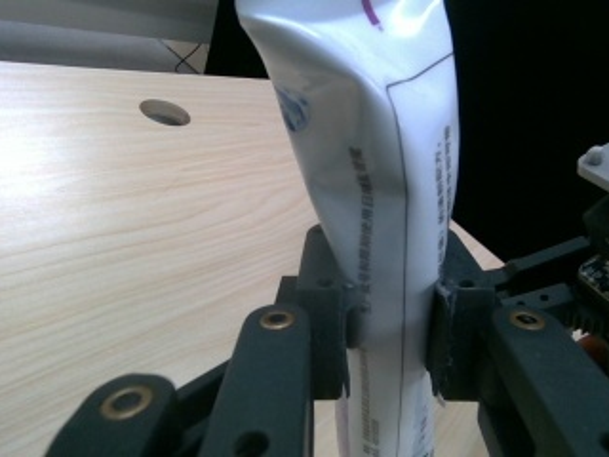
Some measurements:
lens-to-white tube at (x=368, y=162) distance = 7.0 centimetres.
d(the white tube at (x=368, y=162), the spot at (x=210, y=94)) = 48.2 centimetres.
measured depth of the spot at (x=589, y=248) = 17.1 centimetres.
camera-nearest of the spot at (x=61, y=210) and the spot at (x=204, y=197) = The spot at (x=61, y=210).
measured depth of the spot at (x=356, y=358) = 9.0 centimetres.
